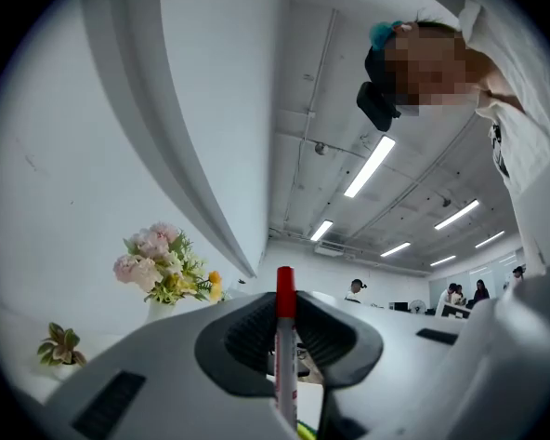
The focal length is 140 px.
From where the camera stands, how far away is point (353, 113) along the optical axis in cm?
139.8

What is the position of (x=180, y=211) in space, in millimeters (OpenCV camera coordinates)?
(-539, -51, 728)

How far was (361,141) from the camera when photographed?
1677mm

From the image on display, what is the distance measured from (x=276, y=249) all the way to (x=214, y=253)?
3.879 meters

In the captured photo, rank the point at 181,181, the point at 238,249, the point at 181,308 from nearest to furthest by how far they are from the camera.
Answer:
1. the point at 181,181
2. the point at 181,308
3. the point at 238,249

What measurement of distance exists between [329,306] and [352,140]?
229.3 cm

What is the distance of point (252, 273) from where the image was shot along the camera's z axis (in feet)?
11.105

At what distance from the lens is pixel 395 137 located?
1.473m

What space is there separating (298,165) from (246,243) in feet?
5.198

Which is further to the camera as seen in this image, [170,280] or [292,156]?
[292,156]

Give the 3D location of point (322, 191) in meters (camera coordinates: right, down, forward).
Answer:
(1.024, -0.628, 2.899)

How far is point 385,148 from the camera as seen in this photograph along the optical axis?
1.375m

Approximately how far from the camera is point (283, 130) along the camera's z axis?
182.9 centimetres

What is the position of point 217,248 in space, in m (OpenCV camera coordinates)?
(-0.581, 0.288, 1.362)

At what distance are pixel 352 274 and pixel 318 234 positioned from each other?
2.542 m

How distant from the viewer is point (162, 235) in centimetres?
21.5

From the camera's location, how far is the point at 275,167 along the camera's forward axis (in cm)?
256.4

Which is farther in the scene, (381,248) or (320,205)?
(381,248)

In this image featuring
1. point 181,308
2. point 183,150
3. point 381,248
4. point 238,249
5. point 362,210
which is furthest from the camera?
point 381,248

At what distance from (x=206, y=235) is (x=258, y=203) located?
112.4 centimetres

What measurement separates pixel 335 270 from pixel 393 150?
4.263 metres

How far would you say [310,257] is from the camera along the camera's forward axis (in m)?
4.947

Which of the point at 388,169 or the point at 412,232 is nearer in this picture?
the point at 388,169
